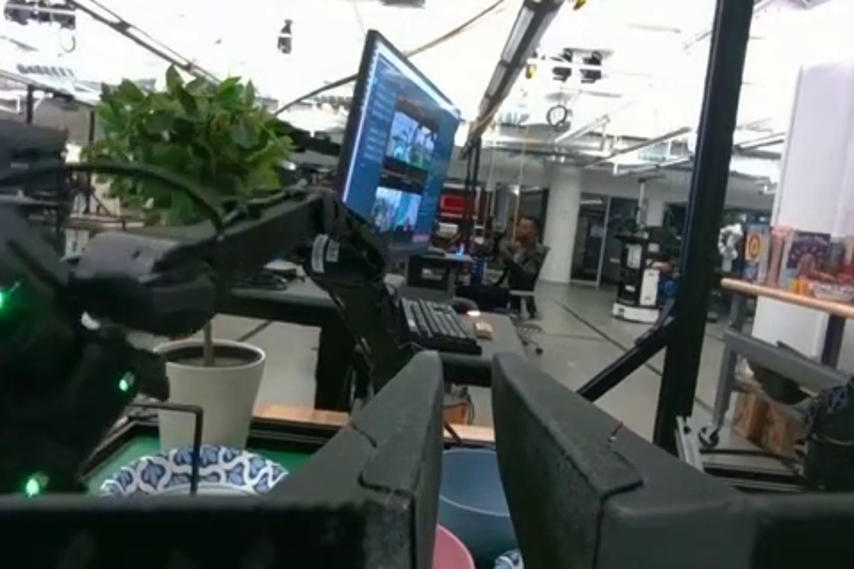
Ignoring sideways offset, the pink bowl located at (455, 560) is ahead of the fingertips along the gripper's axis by 26 centimeters.
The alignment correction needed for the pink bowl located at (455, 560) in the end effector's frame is 2 centimeters to the right and 32 centimeters down.
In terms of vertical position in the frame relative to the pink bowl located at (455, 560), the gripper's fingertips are further up.
